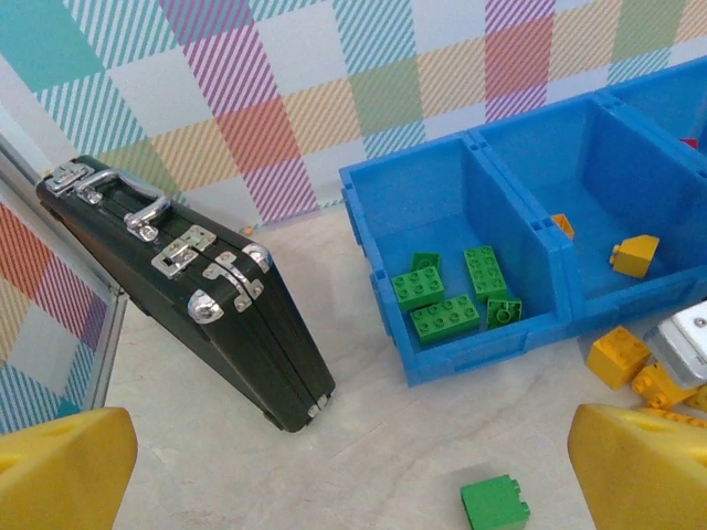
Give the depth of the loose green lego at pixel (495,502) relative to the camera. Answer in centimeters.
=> about 31.5 centimeters
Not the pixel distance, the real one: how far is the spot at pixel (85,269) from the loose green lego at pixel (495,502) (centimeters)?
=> about 60.6 centimeters
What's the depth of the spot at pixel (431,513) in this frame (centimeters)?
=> about 34.7 centimeters
